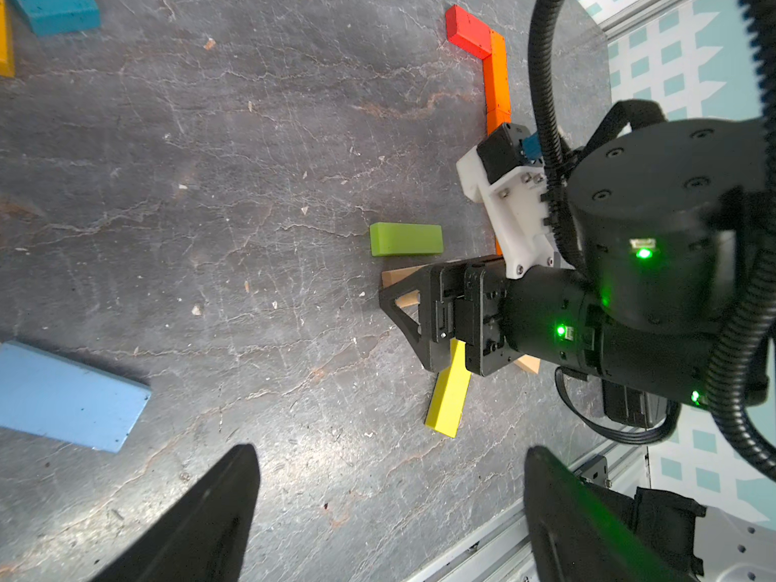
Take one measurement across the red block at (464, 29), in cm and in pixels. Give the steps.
Real span ≈ 6.3 cm
Endpoints: (445, 17), (491, 48)
Span in the image = √((491 - 445)² + (48 - 17)²) = 55 px
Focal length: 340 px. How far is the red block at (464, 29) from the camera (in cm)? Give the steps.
Distance from the camera = focal length × real span / span in the image = 340 × 6.3 / 55 = 38.9 cm
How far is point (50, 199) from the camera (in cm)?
16.3
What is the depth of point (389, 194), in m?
0.296
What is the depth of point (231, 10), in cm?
22.4
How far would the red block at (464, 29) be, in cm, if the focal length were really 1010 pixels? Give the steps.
Distance from the camera = focal length × real span / span in the image = 1010 × 6.3 / 55 = 115.7 cm
